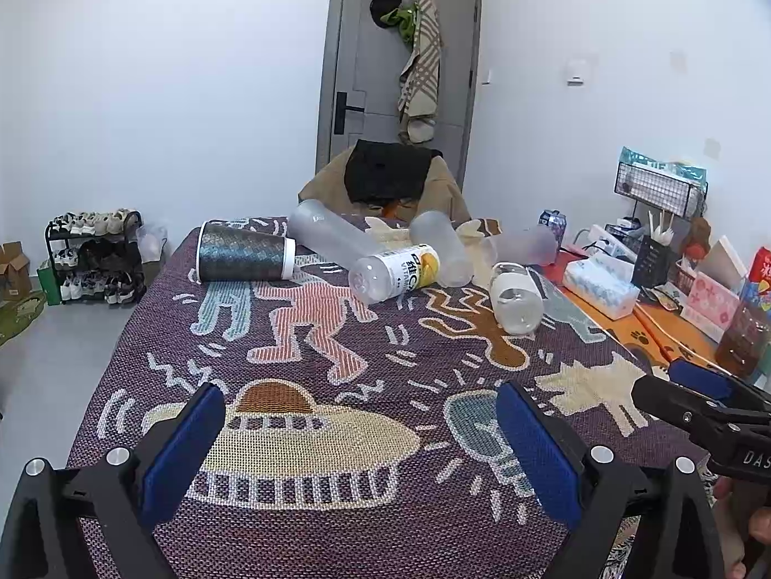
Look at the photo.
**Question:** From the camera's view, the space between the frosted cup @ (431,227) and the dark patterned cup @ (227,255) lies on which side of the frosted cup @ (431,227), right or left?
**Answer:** Left.

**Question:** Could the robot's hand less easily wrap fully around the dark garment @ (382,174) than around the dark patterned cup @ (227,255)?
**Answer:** Yes.

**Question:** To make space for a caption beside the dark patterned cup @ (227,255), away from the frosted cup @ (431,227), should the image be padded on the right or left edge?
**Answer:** Left.

